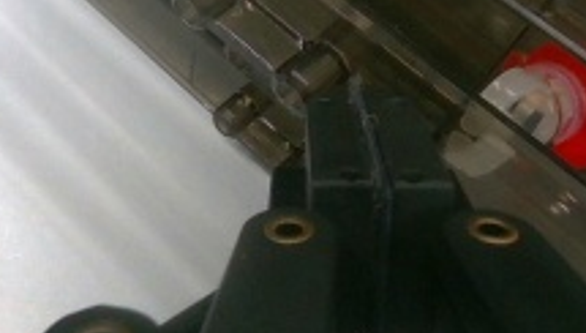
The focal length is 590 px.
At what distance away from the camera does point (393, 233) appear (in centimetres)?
7.6

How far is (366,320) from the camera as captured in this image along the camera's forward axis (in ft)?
0.267

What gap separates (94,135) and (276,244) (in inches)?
5.11

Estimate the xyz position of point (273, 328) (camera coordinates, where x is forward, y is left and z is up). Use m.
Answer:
(0.058, 0.002, -0.015)

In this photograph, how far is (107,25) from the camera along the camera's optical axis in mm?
201

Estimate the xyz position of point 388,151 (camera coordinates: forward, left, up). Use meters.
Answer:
(0.083, -0.013, 0.002)

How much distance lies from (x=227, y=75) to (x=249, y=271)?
0.118 meters

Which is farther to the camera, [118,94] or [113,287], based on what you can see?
[118,94]

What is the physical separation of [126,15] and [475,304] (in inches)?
6.35

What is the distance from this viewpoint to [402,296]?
0.079 meters

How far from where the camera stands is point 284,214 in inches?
2.92

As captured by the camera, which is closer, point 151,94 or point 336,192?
point 336,192

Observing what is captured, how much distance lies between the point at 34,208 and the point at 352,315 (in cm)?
12.1

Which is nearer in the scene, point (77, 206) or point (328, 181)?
point (328, 181)

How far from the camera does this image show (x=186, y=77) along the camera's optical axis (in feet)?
0.627

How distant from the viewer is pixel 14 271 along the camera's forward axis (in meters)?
0.162

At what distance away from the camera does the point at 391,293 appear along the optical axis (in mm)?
79

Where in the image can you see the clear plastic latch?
(265, 36)
